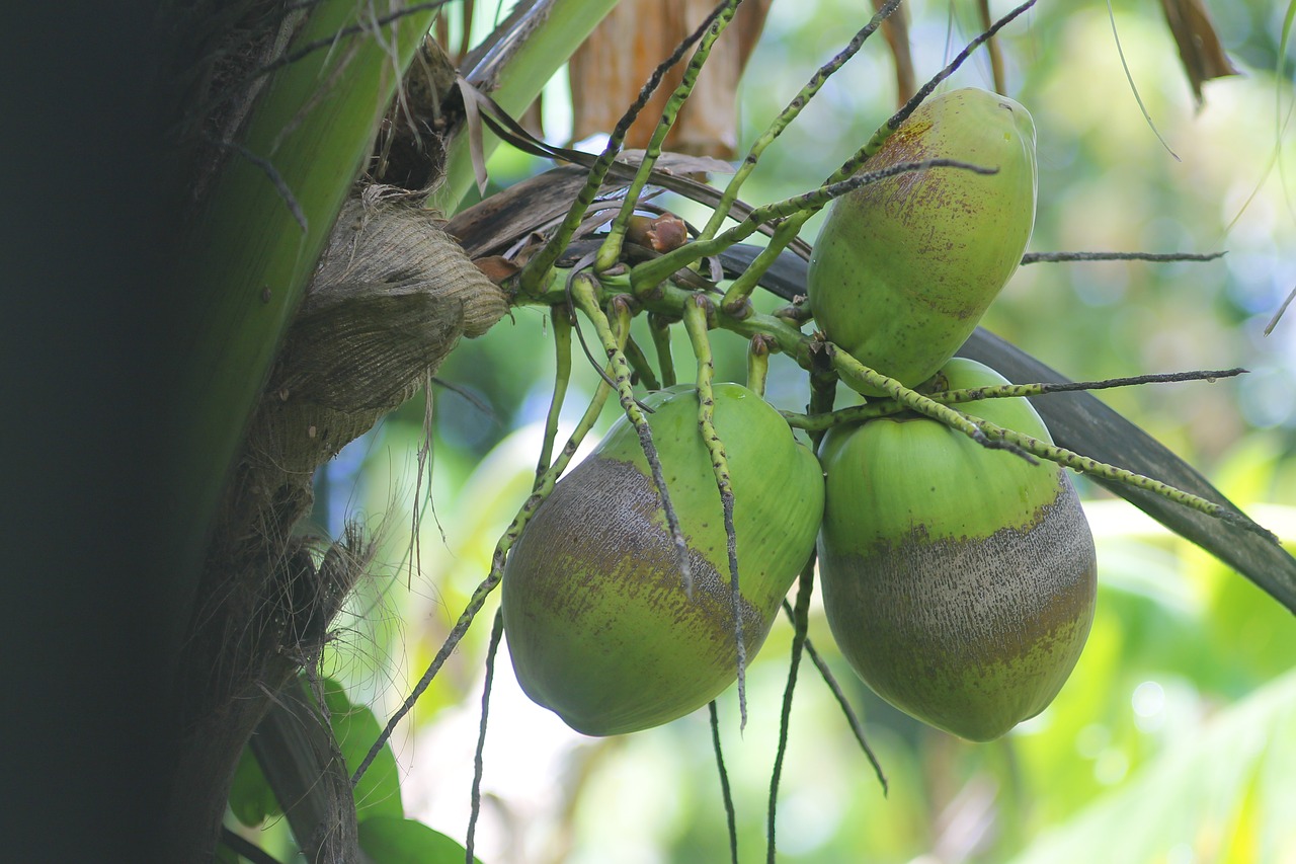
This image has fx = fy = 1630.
The coconut bunch located at 870,494 lies at a distance from the green coconut located at 954,566 of about 6.7cm.
Judging from the image, the green stem located at 920,405 is about 46.2cm long.
Taking its longest dimension, the thin twig located at 720,474 measures about 24.7cm.
The real-world width of the coconut bunch is close to 45.7cm.
A string stretched from the green leaf located at 355,750 to the green stem located at 920,405 would measure 53.4cm.
The thin twig located at 720,474 is roughly 0.9cm across.
